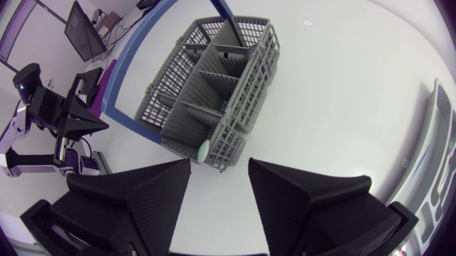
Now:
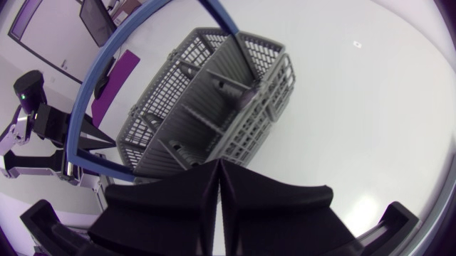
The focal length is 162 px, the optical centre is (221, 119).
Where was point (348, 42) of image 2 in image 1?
[299, 23]
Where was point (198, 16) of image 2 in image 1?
[175, 22]
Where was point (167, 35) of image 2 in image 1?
[149, 41]
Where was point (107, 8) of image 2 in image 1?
[92, 22]
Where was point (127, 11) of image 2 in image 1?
[107, 25]
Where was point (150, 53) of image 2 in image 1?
[136, 59]
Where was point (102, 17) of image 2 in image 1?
[87, 31]
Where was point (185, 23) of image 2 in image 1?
[164, 30]
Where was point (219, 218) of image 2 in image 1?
[207, 176]
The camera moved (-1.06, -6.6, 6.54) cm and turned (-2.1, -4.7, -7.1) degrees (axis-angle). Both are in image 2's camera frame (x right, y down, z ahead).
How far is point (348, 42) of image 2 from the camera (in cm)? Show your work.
Same point in image 1: (299, 23)
Lens distortion: too large to triangulate
Estimated depth ≈ 22.1 cm
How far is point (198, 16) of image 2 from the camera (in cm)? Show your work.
Same point in image 1: (175, 22)
Lens distortion: too large to triangulate
Estimated depth ≈ 45.9 cm
